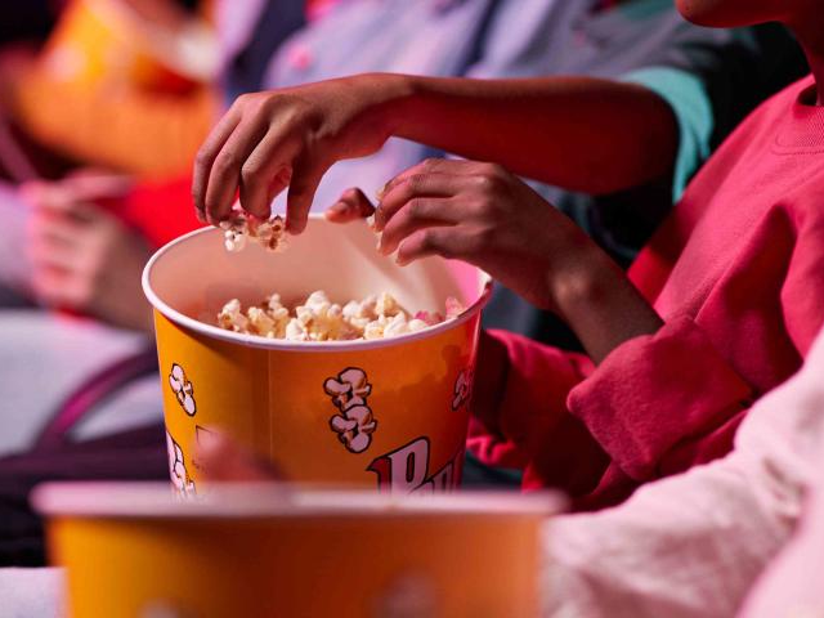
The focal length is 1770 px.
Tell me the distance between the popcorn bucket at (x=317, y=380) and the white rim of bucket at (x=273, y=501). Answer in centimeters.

About 16.1 centimeters.

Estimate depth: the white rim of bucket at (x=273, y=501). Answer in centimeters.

The white rim of bucket at (x=273, y=501) sits about 68.1 centimeters away.

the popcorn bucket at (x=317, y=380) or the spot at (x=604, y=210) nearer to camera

The popcorn bucket at (x=317, y=380) is closer to the camera.

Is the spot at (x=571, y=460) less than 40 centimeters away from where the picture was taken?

no

